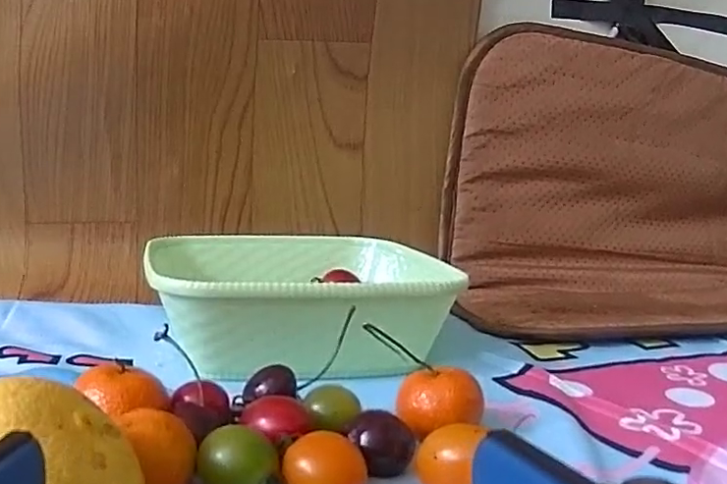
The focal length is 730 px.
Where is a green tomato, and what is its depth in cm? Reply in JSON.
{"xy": [237, 461], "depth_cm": 25.3}
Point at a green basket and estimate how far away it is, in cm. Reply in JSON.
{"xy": [242, 301], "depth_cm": 35.6}
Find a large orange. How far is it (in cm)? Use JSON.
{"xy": [433, 395], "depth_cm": 30.3}
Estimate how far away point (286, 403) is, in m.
0.289
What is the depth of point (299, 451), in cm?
25.9
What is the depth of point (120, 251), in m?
0.568
